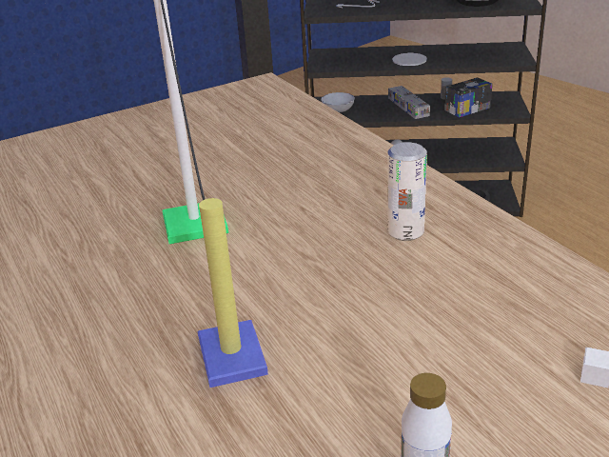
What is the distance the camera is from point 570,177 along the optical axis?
254.6cm

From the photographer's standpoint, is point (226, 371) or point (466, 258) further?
point (466, 258)

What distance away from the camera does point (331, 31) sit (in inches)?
144.68

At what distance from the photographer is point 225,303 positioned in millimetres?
823

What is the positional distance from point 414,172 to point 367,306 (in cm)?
19.6

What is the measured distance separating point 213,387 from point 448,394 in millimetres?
259

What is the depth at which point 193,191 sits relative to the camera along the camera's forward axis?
1103 mm

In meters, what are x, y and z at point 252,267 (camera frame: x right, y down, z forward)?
(-0.072, 0.053, 1.036)

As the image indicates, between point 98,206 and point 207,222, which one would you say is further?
point 98,206

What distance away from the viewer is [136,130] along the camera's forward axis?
57.31 inches

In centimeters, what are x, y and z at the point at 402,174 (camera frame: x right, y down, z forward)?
(13.2, -7.3, 101.0)

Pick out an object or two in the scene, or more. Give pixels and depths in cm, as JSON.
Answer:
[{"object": "can", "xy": [406, 190], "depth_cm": 102.2}]

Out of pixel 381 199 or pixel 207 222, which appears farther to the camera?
pixel 381 199

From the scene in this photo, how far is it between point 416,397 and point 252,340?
0.299 metres

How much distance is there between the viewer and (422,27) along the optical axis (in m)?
3.777

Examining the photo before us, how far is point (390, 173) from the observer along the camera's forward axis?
102.4 centimetres

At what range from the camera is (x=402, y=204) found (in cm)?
103.4

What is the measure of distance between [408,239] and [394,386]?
0.955 ft
